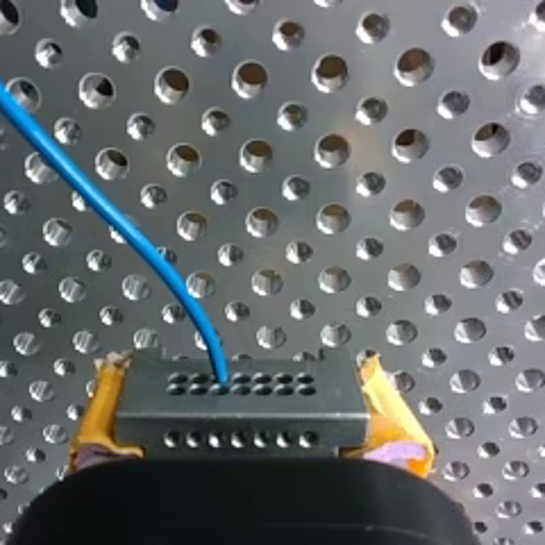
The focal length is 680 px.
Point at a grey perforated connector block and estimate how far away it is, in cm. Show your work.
Location: (287, 412)
Endpoints: (121, 403), (364, 403)
Size in the image = 364 − 121 = 243 px
True size ≈ 4.0 cm
Distance = focal length × true size / size in the image = 680 × 4.0 / 243 = 11.2 cm
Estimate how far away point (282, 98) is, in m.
0.17
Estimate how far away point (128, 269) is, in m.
0.21
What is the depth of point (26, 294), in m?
0.21
